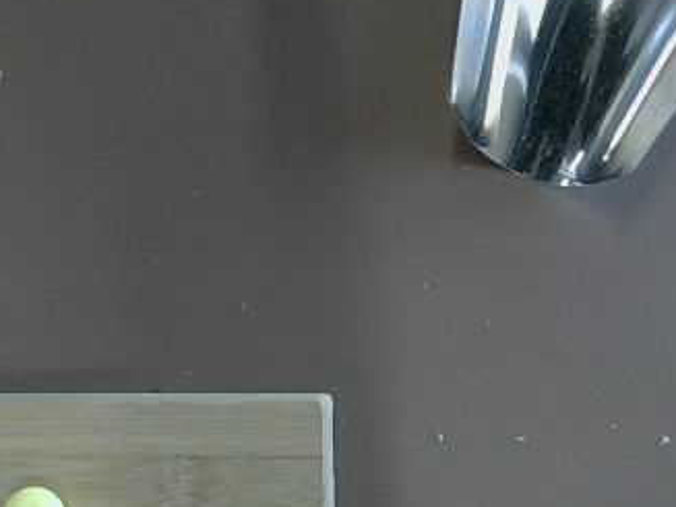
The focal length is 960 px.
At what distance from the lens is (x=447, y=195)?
345 mm

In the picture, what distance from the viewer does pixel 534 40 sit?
321 millimetres

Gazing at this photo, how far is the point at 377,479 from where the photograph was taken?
1.143ft

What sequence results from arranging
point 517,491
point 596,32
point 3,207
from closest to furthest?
point 596,32 → point 517,491 → point 3,207

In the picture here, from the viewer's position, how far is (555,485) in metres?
0.339

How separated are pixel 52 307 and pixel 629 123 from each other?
0.219 m

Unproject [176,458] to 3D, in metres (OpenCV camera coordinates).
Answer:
(-0.057, 0.073, 0.344)

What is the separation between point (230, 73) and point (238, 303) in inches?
3.30

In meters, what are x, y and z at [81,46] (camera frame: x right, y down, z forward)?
(-0.093, -0.076, 0.366)

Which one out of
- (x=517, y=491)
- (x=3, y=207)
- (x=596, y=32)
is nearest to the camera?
(x=596, y=32)

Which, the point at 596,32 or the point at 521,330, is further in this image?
the point at 521,330

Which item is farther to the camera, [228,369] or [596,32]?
[228,369]

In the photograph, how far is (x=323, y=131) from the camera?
1.155 ft

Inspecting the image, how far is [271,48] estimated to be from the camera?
1.165ft

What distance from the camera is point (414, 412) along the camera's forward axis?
34.7cm

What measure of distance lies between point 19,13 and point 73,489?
175 millimetres

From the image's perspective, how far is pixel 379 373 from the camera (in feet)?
1.144

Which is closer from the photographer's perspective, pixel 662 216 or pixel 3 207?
pixel 662 216

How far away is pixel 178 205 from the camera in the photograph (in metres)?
0.360

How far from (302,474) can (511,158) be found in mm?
134

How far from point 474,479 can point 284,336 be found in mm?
87

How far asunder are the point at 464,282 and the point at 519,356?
34mm

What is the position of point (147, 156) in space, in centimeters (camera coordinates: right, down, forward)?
(-6.9, -3.5, 36.2)
